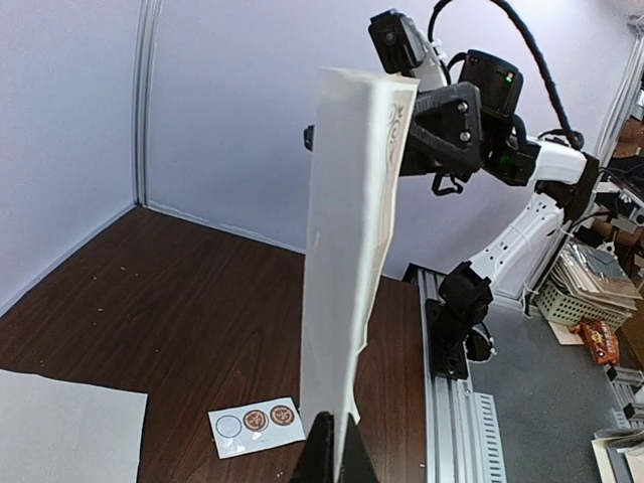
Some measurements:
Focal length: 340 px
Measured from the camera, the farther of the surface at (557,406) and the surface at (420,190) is the surface at (420,190).
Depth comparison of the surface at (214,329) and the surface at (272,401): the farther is the surface at (214,329).
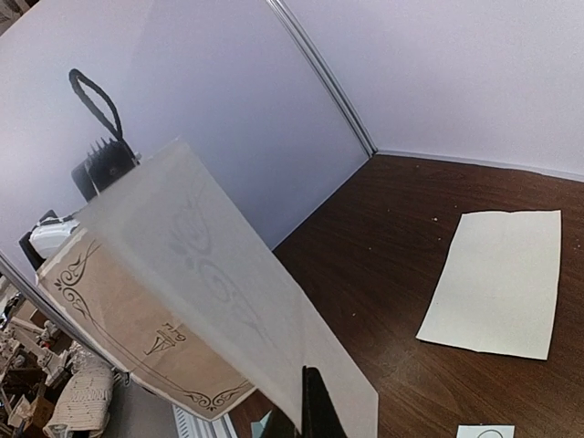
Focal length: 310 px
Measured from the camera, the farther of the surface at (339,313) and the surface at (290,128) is the surface at (290,128).
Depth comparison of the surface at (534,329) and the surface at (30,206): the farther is the surface at (30,206).
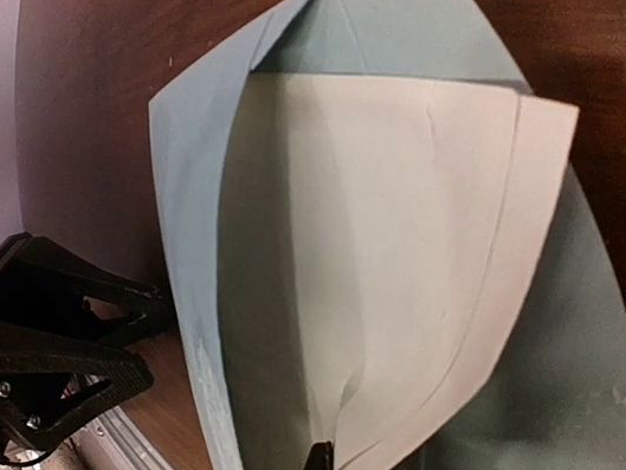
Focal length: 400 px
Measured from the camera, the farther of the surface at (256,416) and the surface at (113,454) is the surface at (113,454).
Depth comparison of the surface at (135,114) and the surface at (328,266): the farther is the surface at (135,114).
